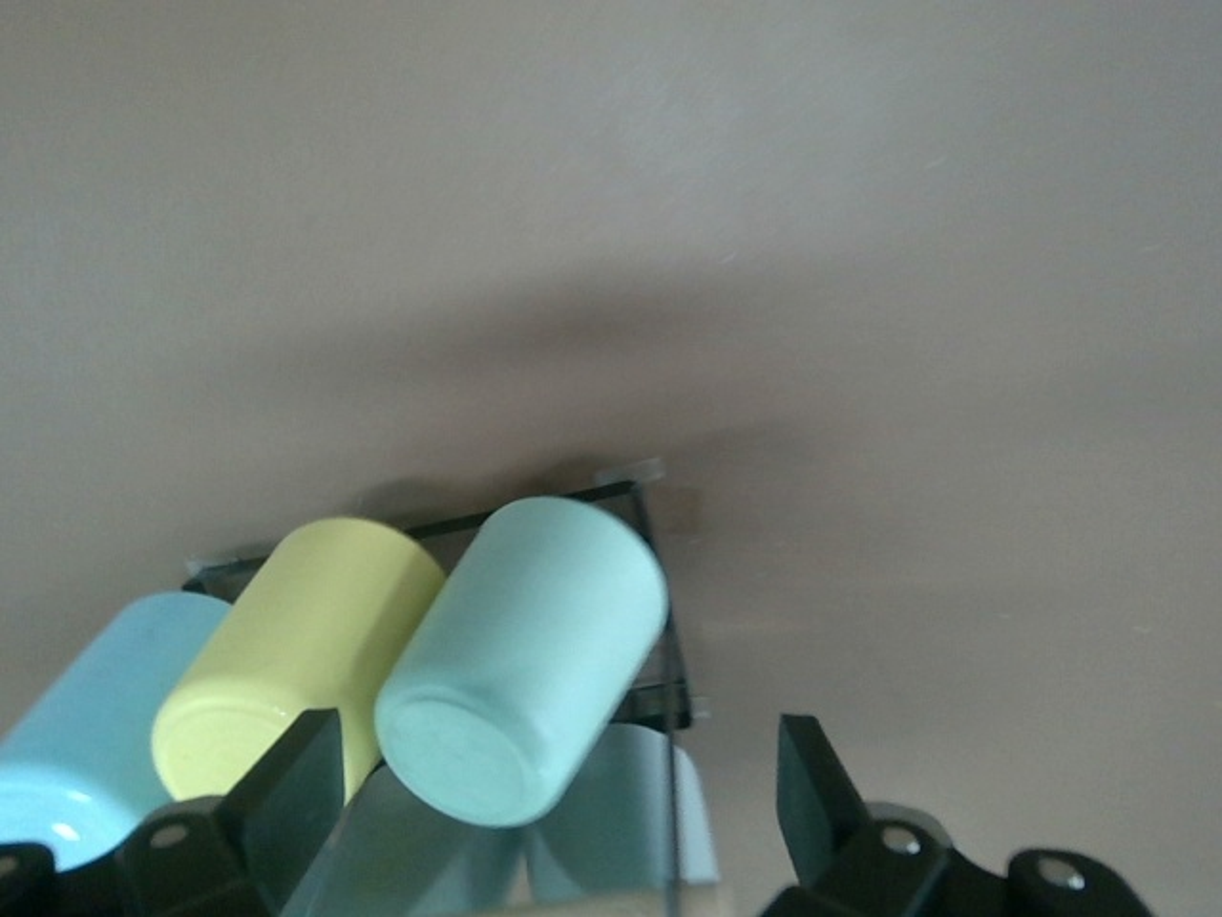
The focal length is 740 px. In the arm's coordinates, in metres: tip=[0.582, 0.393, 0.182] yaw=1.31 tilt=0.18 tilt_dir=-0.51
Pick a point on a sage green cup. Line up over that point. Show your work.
Sage green cup: at (526, 661)
Going straight down, the gripper lands at: (586, 601)
Gap right in the picture ~ -0.015 m
Gap up in the picture ~ -0.007 m
Picture right, in the arm's axes = (cos(yaw), sin(yaw)) = (cos(1.31), sin(1.31)) = (0.258, 0.966)
Picture up, in the arm's axes = (-sin(yaw), cos(yaw)) = (-0.966, 0.258)
Move = gap right * picture right + gap up * picture up = -0.015 * (0.258, 0.966) + (-0.007) * (-0.966, 0.258) = (0.003, -0.016) m
Target = tip + move = (0.582, 0.393) + (0.003, -0.016) = (0.585, 0.377) m
Distance to move = sqrt(0.003**2 + (-0.016)**2) = 0.016 m
Lined up before moving (within 0.02 m)? 0.016 < 0.02, so yes
